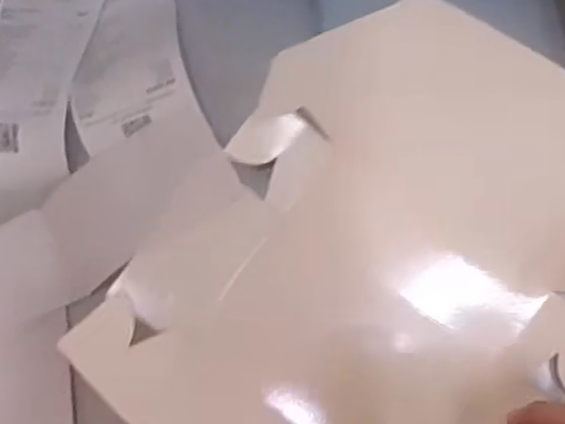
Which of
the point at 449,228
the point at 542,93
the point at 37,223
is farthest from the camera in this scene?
the point at 37,223

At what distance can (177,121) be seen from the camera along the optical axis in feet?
1.53

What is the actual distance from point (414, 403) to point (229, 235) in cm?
16.3

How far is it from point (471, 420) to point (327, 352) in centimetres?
10.3

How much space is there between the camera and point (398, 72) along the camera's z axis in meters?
0.43

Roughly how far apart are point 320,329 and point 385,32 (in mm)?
195

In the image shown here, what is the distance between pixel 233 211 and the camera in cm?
47.3

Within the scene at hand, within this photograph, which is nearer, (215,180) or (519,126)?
(519,126)

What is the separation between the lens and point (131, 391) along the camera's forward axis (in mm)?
429

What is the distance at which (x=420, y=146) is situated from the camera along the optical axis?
44.6cm

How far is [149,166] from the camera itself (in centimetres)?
46.8

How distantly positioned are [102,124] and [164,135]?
1.64 inches

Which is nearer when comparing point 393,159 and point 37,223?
point 393,159

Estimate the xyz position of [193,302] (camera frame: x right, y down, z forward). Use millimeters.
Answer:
(-56, 58, 465)

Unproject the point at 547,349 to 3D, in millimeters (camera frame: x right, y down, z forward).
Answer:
(165, 86, 423)

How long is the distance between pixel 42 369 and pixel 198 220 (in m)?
0.14

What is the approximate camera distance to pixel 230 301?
470 mm

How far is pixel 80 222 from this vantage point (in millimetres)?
489

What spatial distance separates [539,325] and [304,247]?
0.16m

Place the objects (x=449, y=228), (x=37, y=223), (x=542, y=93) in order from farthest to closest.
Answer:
(x=37, y=223) > (x=449, y=228) > (x=542, y=93)

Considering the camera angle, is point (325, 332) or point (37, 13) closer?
point (325, 332)

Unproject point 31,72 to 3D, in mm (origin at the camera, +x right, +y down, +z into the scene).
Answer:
(-164, -92, 501)

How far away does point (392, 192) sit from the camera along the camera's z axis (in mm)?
462
